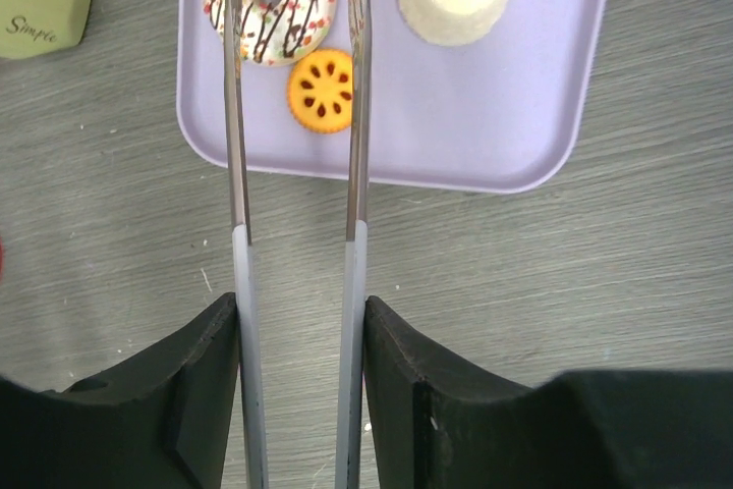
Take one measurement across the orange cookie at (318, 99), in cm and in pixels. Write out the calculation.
Actual size ~ 4.5 cm
Opposite edges: (318, 49), (318, 132)
Size in the image = 132 - 49 = 83 px
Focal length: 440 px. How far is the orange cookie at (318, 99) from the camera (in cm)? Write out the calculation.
Distance = focal length * actual size / size in the image = 440 * 4.5 / 83 = 23.9 cm
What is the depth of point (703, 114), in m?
0.232
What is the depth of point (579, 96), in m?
0.226
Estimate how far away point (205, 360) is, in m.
0.092
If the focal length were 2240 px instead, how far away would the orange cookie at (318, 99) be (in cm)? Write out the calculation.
Distance = focal length * actual size / size in the image = 2240 * 4.5 / 83 = 121.4 cm
